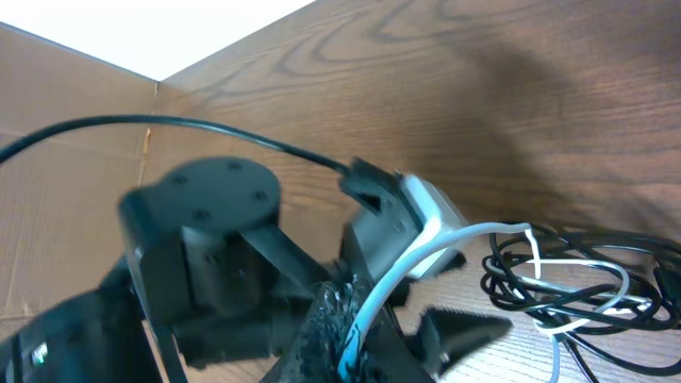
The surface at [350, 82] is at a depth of 19.4 inches.
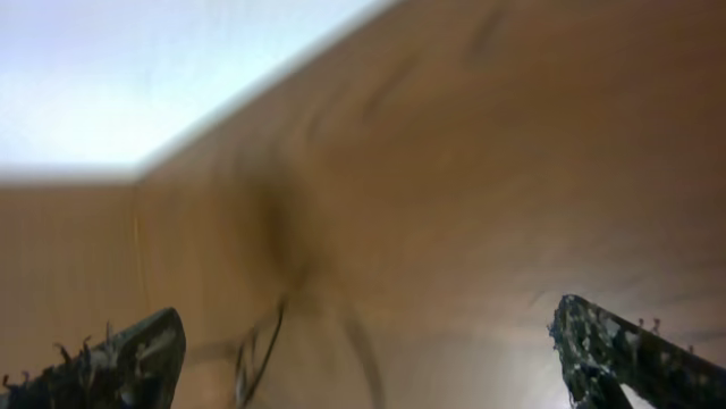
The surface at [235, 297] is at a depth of 26.6 inches.
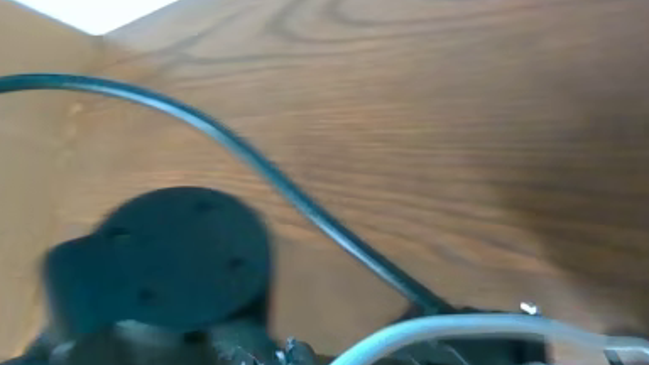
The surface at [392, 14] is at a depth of 20.6 inches.
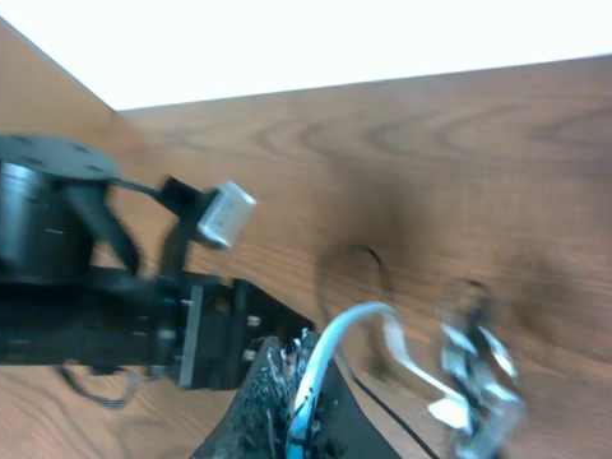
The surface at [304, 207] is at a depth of 22.0 inches.
